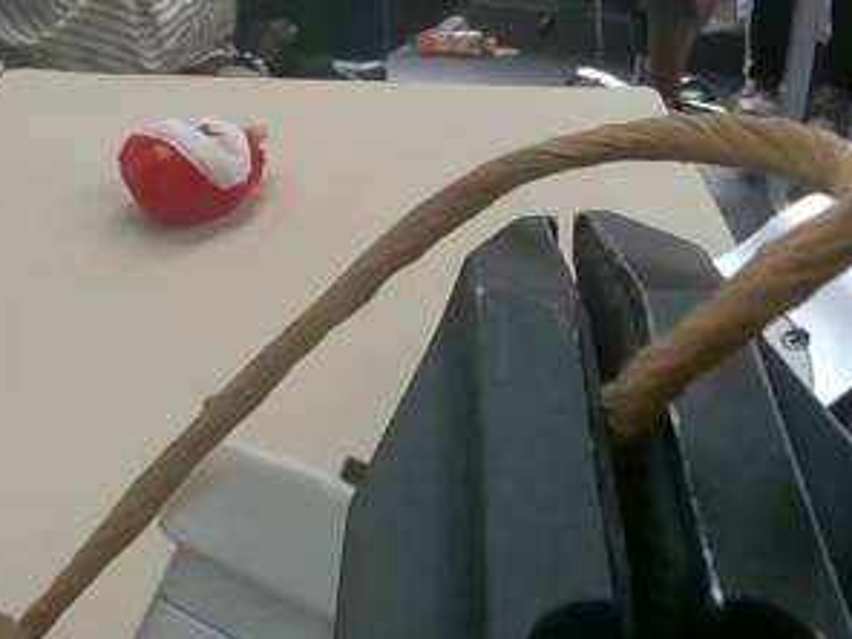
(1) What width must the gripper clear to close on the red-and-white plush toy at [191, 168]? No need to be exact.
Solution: 6 cm
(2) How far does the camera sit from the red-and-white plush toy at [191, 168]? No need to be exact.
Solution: 52 cm
